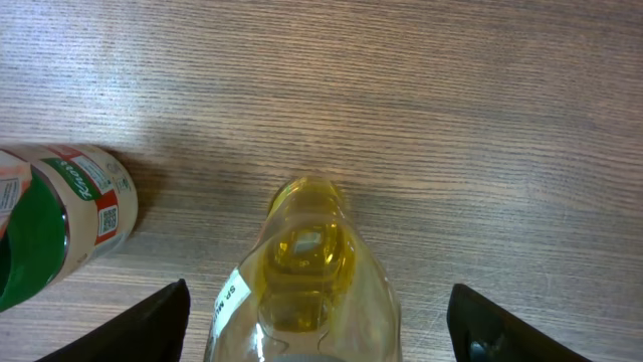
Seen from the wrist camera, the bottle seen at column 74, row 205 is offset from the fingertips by 10.4 cm to the left.
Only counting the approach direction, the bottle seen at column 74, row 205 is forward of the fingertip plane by 4.8 cm.
